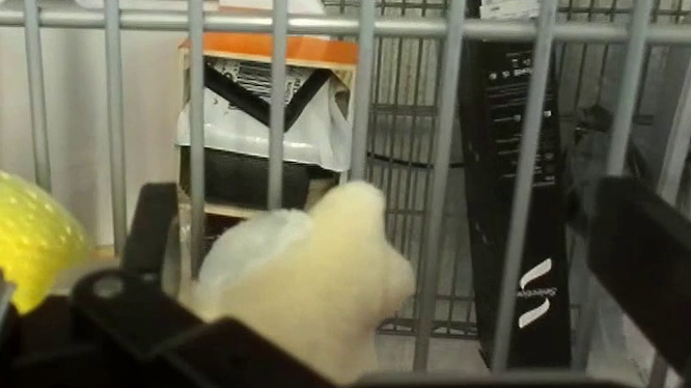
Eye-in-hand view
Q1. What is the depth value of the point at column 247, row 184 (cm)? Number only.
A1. 57.3

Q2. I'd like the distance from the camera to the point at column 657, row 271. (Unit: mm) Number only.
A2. 146

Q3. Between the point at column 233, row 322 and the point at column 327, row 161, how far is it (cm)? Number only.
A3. 45.5

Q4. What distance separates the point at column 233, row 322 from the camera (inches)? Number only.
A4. 3.9

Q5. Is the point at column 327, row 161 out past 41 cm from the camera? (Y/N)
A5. Y

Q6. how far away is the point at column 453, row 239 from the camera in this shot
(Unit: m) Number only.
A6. 0.916

